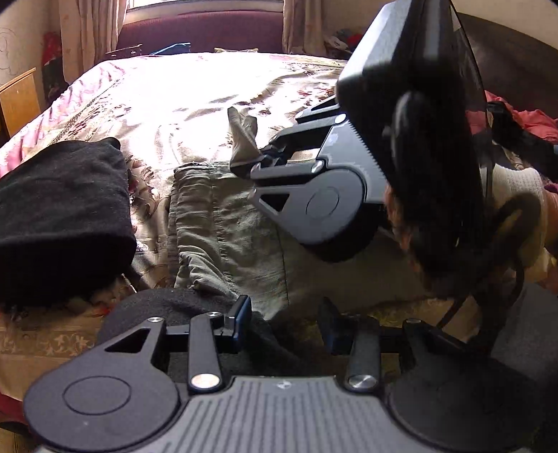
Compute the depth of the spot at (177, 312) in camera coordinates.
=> Maybe 15.8 cm.
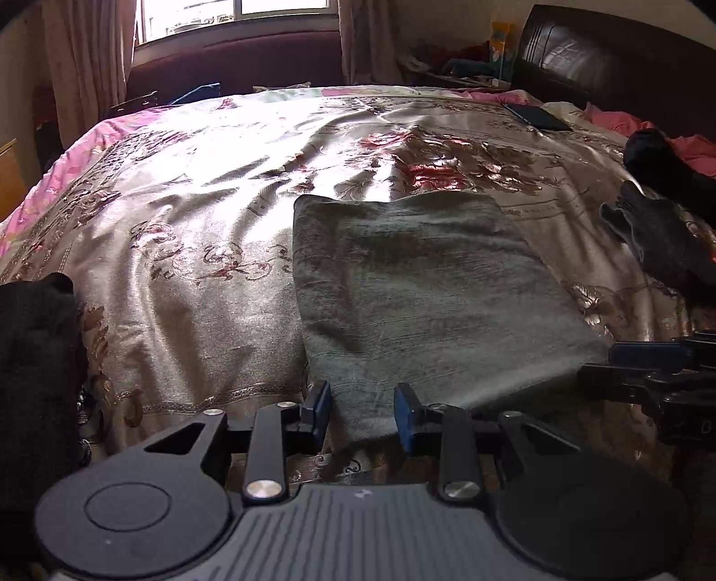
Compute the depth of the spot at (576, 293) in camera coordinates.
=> Maybe 25.8 cm.
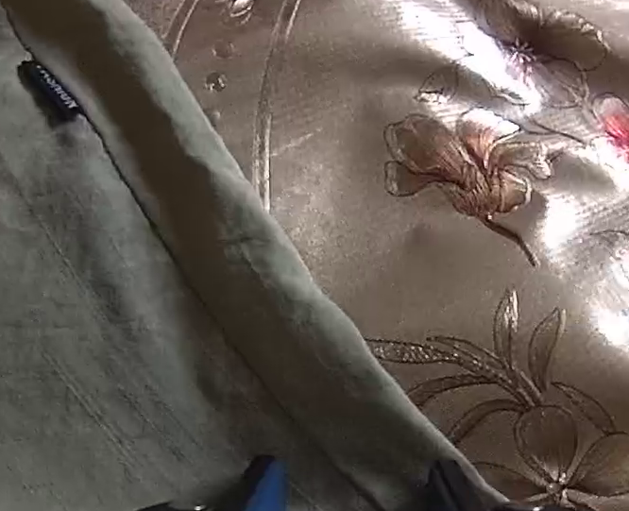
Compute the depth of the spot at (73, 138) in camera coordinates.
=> Maybe 15.8 cm.
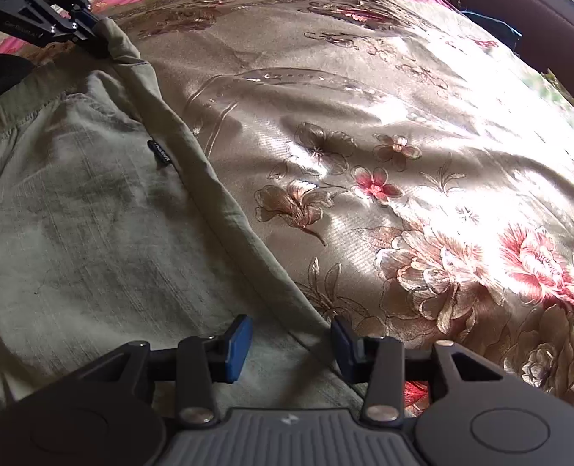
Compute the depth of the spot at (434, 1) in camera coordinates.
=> Maybe 72.2 cm.
